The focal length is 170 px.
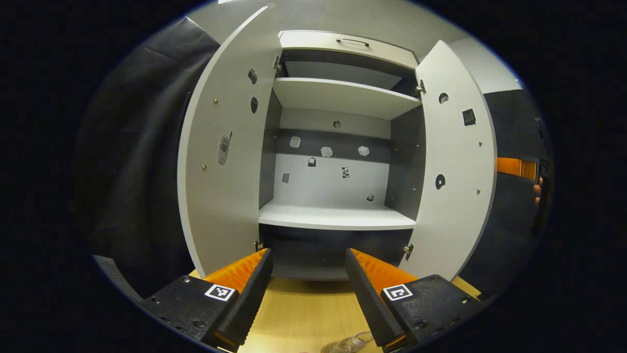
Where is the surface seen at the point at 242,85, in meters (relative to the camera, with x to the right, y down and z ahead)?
(-0.122, -0.183, 0.224)

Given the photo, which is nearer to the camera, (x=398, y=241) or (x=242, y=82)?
(x=242, y=82)

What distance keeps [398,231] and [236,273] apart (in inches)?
21.64

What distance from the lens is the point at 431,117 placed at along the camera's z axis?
346mm

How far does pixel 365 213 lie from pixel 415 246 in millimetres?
212

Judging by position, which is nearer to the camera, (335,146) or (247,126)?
(247,126)

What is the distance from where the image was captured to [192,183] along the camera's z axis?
0.482 ft

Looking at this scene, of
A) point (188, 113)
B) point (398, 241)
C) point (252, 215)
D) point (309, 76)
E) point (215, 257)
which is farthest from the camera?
point (309, 76)

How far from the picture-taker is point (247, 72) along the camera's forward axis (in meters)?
0.23

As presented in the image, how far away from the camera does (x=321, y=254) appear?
0.52 meters

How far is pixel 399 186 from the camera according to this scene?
1.800 ft

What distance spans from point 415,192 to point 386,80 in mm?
520

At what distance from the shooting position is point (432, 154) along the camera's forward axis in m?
0.36

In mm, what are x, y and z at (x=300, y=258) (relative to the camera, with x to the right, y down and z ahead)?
(-42, 315, 491)

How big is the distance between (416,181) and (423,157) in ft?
0.29

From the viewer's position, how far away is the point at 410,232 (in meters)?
0.41

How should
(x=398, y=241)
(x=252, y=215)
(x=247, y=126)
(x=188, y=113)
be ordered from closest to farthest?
(x=188, y=113) → (x=247, y=126) → (x=252, y=215) → (x=398, y=241)

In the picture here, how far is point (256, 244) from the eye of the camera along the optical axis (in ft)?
1.19

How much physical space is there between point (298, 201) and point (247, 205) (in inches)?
13.76

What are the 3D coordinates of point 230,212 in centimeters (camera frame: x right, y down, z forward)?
(-14.0, 6.9, 24.3)

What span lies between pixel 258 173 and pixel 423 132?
50.0cm

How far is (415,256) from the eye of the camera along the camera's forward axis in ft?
1.14

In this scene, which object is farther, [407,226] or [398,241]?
[398,241]
